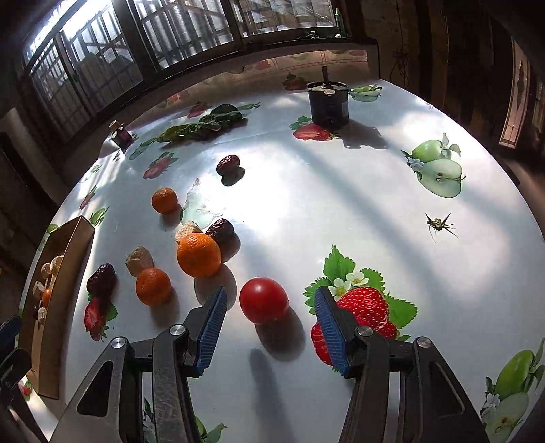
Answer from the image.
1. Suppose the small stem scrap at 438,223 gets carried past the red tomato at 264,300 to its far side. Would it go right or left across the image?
left
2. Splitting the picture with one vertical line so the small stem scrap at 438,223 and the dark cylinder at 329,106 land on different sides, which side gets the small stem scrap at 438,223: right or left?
right
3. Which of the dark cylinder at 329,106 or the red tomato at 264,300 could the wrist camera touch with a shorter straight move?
the red tomato
